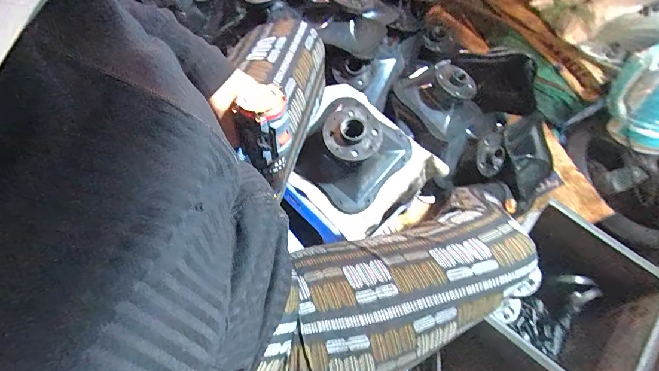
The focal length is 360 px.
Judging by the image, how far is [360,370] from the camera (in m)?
0.402

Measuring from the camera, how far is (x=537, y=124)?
97.9 cm

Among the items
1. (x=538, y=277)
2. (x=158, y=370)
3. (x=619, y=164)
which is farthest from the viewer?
(x=619, y=164)

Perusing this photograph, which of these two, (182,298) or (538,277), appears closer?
(182,298)

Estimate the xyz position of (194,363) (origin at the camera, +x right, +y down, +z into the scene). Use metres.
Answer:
(-0.091, 0.120, 0.240)

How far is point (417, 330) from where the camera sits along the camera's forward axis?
1.350 ft

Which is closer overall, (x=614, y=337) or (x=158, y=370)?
(x=158, y=370)

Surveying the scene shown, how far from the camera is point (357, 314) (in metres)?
0.413

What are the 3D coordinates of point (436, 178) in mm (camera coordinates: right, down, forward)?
(261, -18, 873)

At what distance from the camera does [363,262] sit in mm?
456

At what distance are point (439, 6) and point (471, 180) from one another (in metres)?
0.607

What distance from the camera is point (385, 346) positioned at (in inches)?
15.91

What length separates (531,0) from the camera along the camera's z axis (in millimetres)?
1114

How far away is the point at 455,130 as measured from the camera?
2.840ft

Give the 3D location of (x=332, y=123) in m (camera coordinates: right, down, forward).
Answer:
(0.005, -0.106, 0.610)

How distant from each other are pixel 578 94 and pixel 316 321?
1117mm

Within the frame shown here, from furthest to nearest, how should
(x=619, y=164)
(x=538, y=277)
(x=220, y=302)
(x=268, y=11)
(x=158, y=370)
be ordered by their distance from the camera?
(x=619, y=164) > (x=268, y=11) > (x=538, y=277) > (x=220, y=302) > (x=158, y=370)

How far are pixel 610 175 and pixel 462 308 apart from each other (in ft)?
2.938

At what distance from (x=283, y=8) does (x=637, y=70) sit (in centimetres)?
96.2

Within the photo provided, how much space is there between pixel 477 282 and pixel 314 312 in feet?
0.637

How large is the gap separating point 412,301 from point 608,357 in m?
0.540

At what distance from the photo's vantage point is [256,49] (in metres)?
0.567

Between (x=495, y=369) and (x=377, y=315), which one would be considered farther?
(x=495, y=369)
